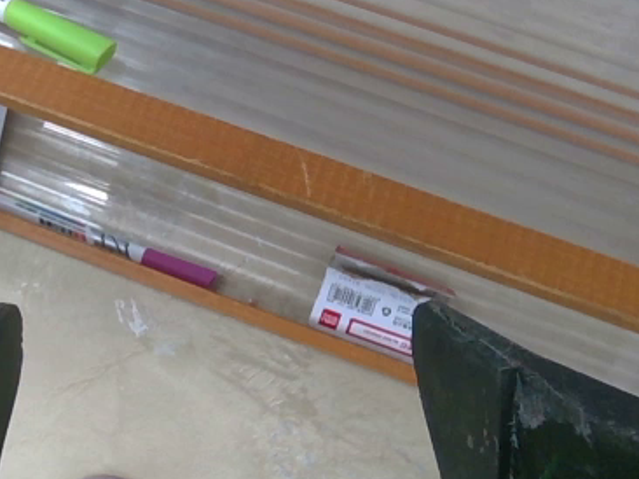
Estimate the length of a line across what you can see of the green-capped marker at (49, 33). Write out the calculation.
True span ≈ 4.3 cm
Opposite edges: (3, 13), (108, 60)
Apparent span = √((108 - 3)² + (60 - 13)²) = 115 px
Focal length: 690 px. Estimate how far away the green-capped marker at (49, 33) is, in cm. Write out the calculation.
Distance from the camera = focal length × true span / apparent span = 690 × 4.3 / 115 = 25.8 cm
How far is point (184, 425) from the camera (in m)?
0.380
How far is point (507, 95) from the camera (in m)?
0.401
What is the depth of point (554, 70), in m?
0.401
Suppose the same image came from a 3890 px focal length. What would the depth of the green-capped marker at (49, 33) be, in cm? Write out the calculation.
Distance from the camera = focal length × true span / apparent span = 3890 × 4.3 / 115 = 145.5 cm
